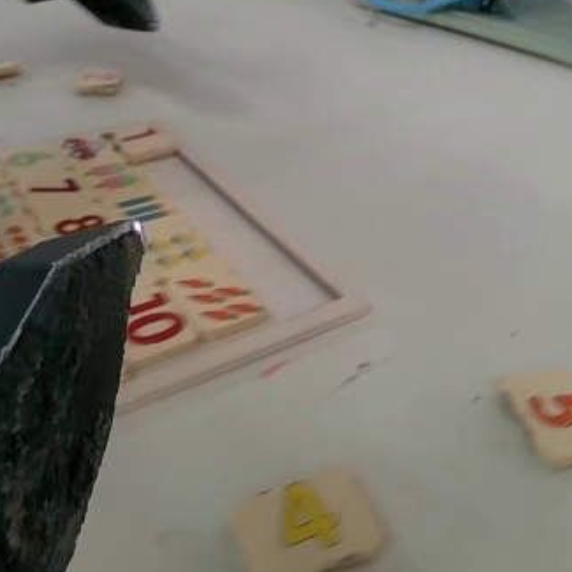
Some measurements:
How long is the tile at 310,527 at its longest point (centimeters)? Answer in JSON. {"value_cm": 3.7}
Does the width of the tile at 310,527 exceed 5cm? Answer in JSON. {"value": false}
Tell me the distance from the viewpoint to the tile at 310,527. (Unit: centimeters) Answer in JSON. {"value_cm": 17.9}
